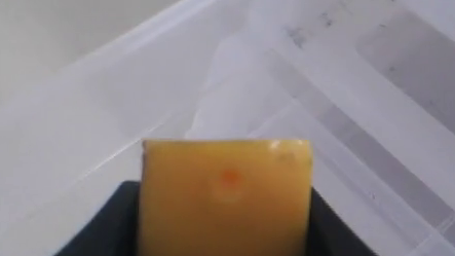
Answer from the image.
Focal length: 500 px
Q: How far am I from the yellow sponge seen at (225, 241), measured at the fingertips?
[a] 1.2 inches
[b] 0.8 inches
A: [b] 0.8 inches
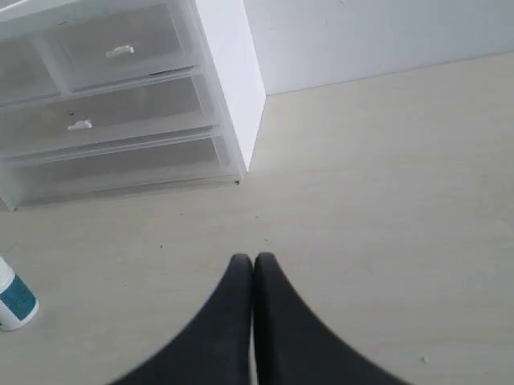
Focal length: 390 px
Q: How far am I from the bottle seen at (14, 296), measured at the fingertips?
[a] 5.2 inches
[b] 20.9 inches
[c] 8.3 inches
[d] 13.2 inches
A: [d] 13.2 inches
